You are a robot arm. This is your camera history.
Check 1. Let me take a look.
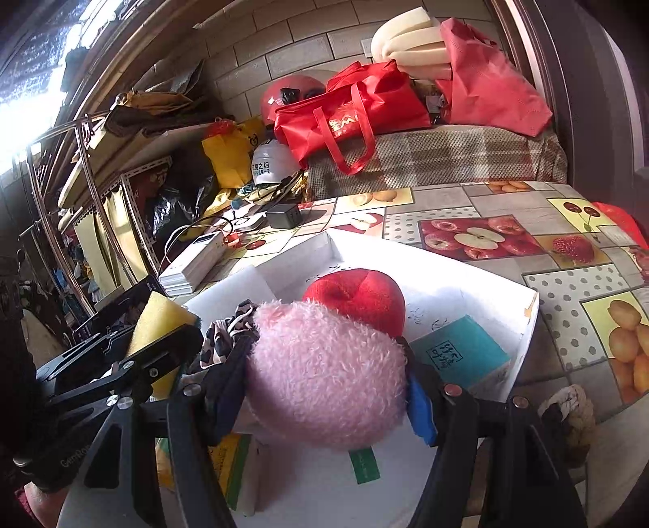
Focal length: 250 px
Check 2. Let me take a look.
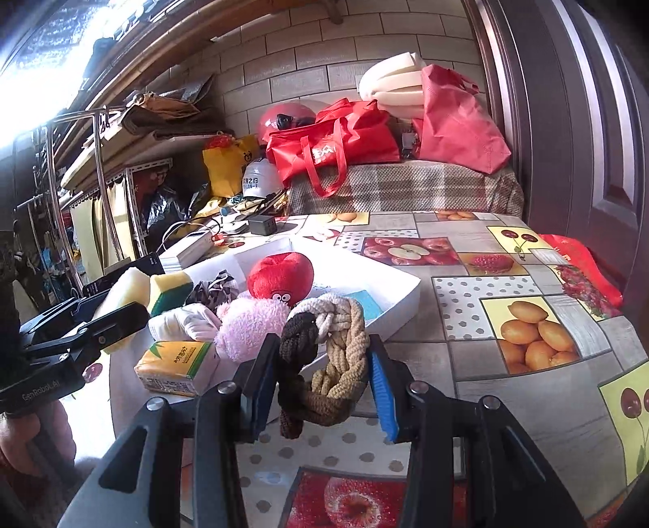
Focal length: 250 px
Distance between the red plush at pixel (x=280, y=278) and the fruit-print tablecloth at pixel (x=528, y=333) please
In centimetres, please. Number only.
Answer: 26.4
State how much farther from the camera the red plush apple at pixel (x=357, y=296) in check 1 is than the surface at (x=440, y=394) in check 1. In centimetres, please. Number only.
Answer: 7.0
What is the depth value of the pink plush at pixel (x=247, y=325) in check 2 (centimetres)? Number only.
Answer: 20.1
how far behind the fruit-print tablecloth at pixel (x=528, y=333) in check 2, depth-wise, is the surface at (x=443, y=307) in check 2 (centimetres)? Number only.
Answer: 7.0
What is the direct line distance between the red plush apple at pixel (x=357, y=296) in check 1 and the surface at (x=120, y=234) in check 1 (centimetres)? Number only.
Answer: 121.9
